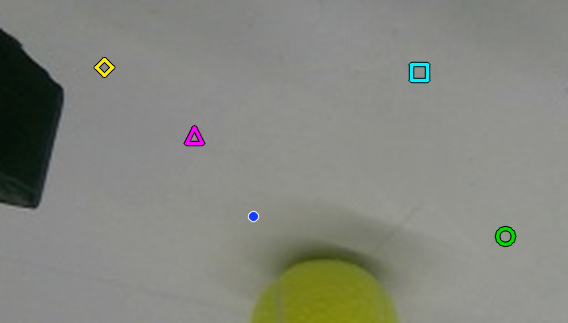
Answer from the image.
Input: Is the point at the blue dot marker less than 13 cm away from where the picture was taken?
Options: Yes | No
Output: No
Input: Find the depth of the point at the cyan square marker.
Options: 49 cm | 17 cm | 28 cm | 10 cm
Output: 17 cm
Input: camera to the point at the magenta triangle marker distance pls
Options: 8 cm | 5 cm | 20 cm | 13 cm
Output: 20 cm
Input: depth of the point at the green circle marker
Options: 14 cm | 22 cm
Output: 22 cm
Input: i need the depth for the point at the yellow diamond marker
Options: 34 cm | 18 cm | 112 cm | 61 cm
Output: 18 cm
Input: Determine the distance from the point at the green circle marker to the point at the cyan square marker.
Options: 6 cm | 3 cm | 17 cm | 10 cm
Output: 10 cm
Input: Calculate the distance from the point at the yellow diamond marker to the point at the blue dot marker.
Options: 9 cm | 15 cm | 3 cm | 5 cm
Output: 9 cm
